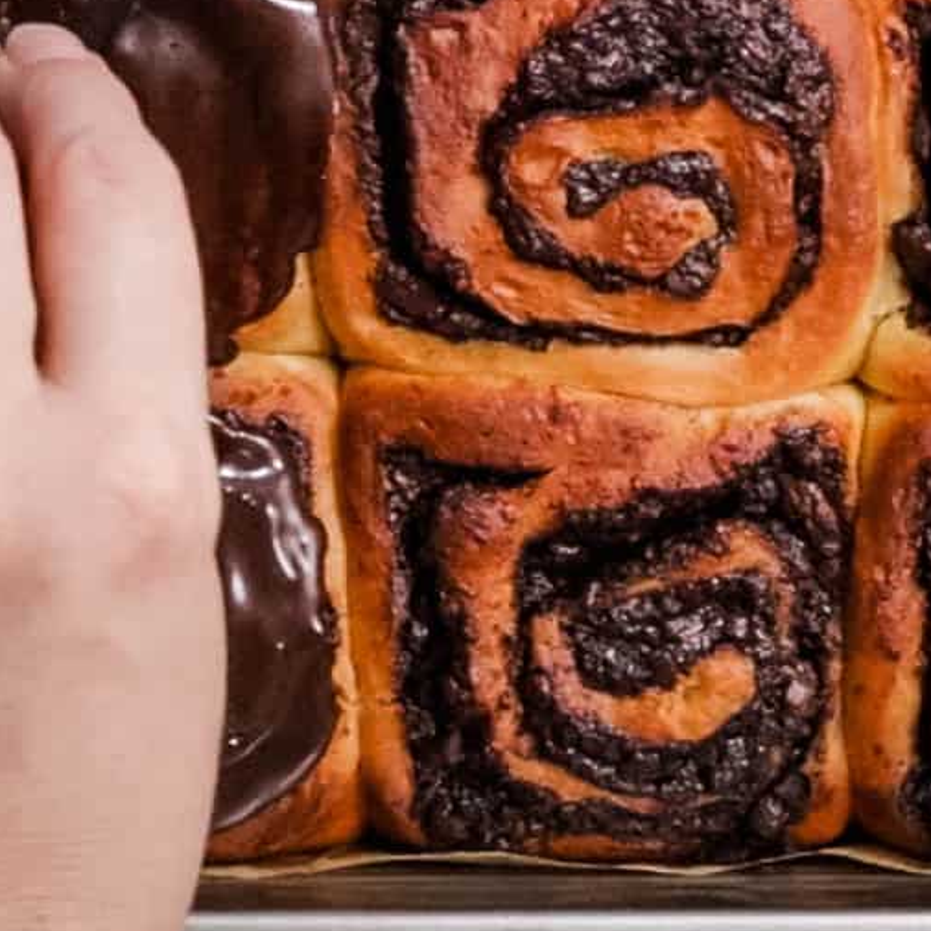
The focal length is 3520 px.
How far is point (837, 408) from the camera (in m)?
0.495
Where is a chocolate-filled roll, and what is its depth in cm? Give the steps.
Location: (594, 148)
Endpoints: (340, 54), (876, 259)
Apparent span = sqrt((876 - 340)^2 + (259 - 54)^2) = 574 px
Real span: about 7.8 cm
Distance from the camera = focal length * real span / apparent span = 3520 * 7.8 / 574 = 47.8 cm
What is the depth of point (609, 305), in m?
0.483
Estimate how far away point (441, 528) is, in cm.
49.0
